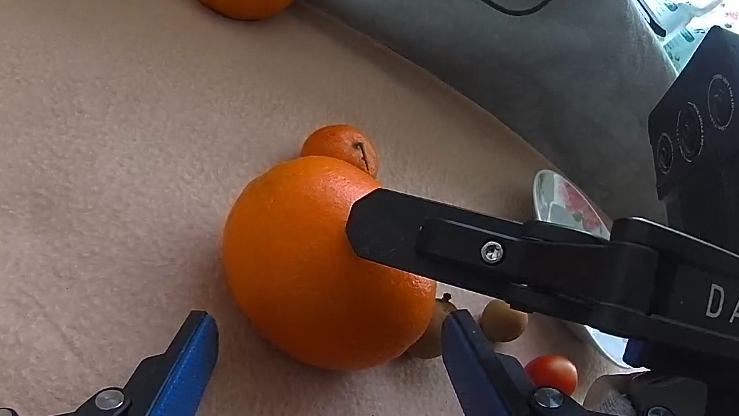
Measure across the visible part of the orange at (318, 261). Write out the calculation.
Real size: about 7.0 cm
Edge pixels: (267, 171), (376, 364)
Size in the image = sqrt((376 - 267)^2 + (364 - 171)^2) = 222 px
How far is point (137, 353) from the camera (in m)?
0.108
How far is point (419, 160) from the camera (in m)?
0.257
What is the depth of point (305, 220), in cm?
11.4
